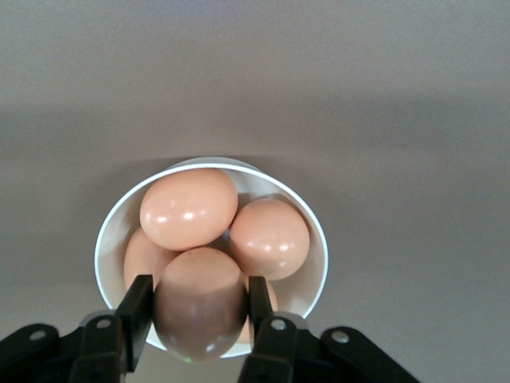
1. Check this for me: is the light-brown egg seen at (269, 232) narrower than 2 cm?
A) No
B) Yes
A
2. Given the location of the light-brown egg seen at (269, 232), what camera-frame translation (left/right, up/down, forward/back) would bring the bowl seen at (299, 290) to it?
A) 1.8 cm to the left, 3.5 cm up, 1.6 cm back
B) 1.8 cm to the left, 3.5 cm down, 1.6 cm back
A
